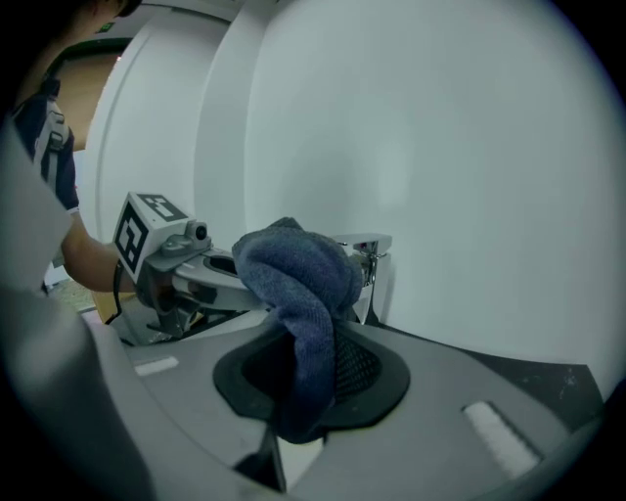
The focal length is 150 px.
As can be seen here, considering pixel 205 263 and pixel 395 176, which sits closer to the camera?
pixel 205 263

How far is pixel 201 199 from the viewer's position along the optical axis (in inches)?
17.09

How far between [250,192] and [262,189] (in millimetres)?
85

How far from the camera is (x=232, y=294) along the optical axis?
0.400ft

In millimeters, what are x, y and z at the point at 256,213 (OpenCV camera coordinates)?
(-209, -125, 508)

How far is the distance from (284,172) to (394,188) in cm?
29.7

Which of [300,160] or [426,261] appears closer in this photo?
[426,261]

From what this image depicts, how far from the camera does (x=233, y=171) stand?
1.635 feet

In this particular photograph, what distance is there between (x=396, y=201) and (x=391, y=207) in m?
0.014

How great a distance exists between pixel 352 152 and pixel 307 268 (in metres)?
0.267

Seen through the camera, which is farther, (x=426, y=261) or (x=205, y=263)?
(x=426, y=261)

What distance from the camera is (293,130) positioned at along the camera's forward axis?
1.099ft

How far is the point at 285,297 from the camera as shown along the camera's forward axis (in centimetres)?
8.6

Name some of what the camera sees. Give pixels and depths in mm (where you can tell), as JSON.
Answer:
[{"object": "faucet", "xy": [372, 257], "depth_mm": 178}, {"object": "cloth", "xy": [305, 295]}]

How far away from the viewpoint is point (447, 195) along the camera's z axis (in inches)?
6.61

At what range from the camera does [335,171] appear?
11.21 inches

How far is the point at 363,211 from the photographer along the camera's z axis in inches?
10.40

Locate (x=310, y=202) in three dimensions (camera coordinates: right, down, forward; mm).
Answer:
(-9, -110, 342)
